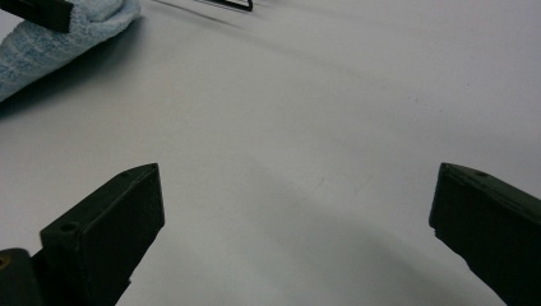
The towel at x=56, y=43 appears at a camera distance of 22.0 cm.
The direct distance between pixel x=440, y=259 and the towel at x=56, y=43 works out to 29.7 cm.
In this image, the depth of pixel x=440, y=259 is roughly 11.9 cm.
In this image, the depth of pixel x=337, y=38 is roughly 22.4 cm.
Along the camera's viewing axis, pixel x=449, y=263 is 11.8 cm out.
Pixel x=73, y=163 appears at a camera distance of 20.1 cm.
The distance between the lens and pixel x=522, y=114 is 15.2 cm.
